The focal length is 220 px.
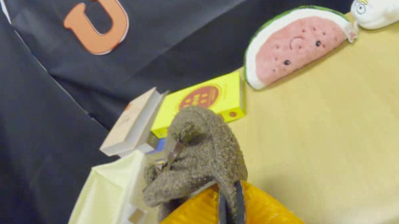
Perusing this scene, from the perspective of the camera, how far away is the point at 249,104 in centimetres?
54.7

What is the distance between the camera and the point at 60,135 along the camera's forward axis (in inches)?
37.10

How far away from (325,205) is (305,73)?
37.6 cm

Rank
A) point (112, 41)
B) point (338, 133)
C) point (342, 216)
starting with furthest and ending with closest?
1. point (112, 41)
2. point (338, 133)
3. point (342, 216)

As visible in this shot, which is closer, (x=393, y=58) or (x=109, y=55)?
(x=393, y=58)

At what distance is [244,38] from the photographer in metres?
0.754

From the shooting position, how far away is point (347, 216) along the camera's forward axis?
19.7 centimetres

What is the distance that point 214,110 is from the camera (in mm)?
527

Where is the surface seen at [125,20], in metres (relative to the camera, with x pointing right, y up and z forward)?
(-0.321, 0.413, 0.773)

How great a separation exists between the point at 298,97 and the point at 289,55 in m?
0.115

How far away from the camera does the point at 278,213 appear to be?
0.100 metres

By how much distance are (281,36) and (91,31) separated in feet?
2.668

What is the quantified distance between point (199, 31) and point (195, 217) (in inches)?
30.58

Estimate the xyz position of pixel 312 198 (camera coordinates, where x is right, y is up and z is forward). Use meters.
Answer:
(0.153, -0.149, 0.256)

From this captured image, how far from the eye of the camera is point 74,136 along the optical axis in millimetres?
1002

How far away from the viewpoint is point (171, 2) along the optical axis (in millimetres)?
704

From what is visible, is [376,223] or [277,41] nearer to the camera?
[376,223]
